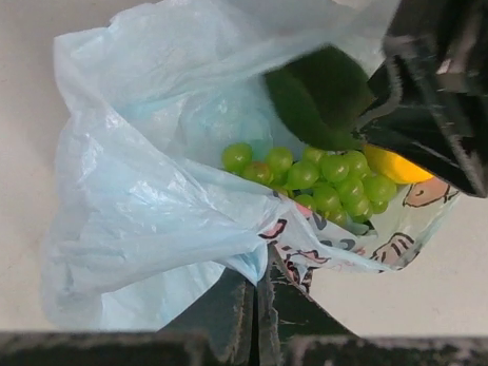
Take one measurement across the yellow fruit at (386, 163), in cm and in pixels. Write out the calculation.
Real size ≈ 5.0 cm
Edge pixels: (364, 151), (420, 182)
Size in pixels = √((420 − 364)² + (182 − 151)²) = 64 px
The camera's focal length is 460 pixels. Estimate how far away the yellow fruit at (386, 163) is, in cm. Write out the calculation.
Depth = focal length × real size ÷ size in pixels = 460 × 5.0 ÷ 64 = 35.9 cm
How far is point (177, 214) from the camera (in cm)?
17.0
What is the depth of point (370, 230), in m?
0.331
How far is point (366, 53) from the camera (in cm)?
27.9
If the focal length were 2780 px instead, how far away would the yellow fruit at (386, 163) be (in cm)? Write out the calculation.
Depth = focal length × real size ÷ size in pixels = 2780 × 5.0 ÷ 64 = 217.2 cm
